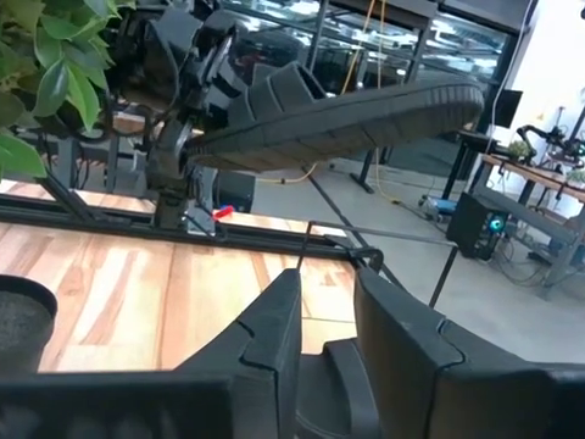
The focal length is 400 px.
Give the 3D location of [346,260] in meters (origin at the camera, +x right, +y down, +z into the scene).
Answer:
(0.112, 0.084, 0.823)

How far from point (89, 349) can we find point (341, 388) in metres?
0.287

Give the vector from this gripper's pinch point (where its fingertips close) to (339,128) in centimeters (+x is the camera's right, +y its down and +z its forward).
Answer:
(2.7, -9.4, 22.2)

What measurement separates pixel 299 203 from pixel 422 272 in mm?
1332

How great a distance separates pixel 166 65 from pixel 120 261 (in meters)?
0.370

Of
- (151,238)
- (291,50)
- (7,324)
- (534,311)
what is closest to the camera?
(7,324)

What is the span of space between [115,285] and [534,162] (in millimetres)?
3892

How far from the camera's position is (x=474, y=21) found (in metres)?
5.058

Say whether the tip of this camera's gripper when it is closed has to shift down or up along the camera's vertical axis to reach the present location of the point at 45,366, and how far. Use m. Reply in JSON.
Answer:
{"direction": "down", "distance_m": 0.135}

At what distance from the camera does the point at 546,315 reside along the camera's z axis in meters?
2.796

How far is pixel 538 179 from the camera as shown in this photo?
3136mm

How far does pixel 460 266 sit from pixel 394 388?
3.519 metres

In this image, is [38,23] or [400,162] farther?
[400,162]

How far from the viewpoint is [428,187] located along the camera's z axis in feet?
17.424

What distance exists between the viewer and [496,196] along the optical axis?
138.43 inches

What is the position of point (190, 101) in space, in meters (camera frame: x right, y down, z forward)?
(-0.098, -0.113, 0.384)

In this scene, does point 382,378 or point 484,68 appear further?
point 484,68

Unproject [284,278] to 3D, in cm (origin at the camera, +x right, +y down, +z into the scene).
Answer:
(-0.2, 1.4, 9.7)

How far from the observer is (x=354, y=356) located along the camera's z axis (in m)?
0.392

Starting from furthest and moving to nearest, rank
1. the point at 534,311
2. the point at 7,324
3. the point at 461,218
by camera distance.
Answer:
the point at 461,218 > the point at 534,311 > the point at 7,324

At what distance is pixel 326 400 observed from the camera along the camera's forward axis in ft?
1.171

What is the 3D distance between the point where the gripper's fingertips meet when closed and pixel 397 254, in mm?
3244

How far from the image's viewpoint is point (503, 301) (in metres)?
2.842

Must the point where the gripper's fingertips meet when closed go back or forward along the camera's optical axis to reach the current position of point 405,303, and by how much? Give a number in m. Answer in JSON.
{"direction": "back", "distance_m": 0.026}

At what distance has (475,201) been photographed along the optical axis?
3.473 meters

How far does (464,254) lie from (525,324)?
0.986 meters
